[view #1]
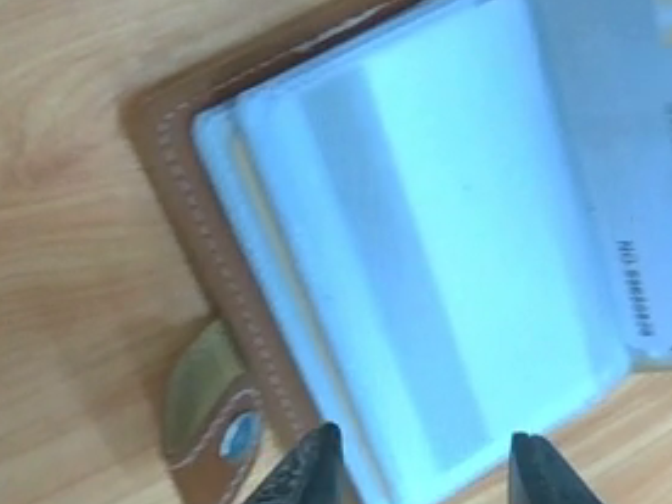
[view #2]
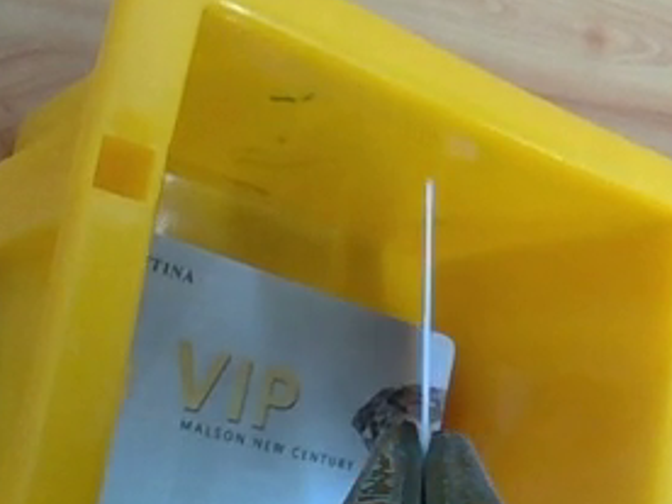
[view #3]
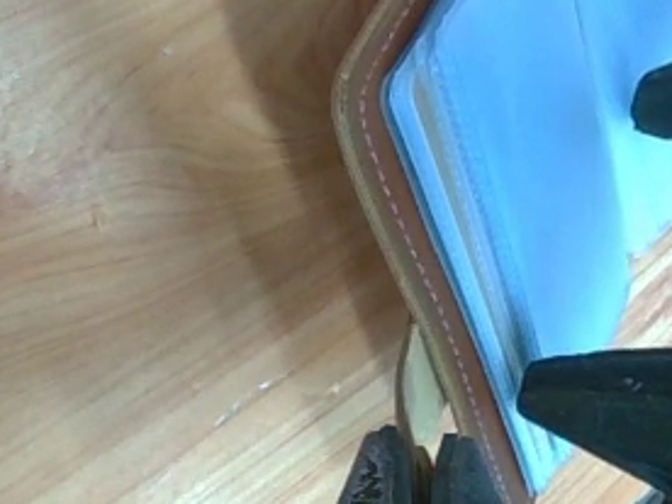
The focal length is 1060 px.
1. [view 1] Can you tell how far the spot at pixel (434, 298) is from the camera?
Somewhere near 20.2 cm.
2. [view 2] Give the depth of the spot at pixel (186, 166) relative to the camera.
The depth is 20.3 cm.
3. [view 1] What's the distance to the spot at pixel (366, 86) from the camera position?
The depth is 18.5 cm.
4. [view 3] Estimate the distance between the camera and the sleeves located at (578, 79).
Estimated at 19.3 cm.
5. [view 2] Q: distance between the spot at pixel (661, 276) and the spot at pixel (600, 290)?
About 1.5 cm apart.
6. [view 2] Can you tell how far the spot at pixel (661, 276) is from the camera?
Its depth is about 19.4 cm.
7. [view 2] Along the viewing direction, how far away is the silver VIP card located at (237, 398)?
Maybe 19.9 cm.
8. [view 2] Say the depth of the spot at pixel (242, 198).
Its depth is about 21.3 cm.
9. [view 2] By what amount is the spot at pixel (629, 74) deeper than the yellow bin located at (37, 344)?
17.5 cm.
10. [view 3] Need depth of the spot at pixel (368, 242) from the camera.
Somewhere near 19.7 cm.
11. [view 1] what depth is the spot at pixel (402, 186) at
Depth: 19.3 cm.
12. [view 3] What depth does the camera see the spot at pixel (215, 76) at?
16.6 cm, roughly.
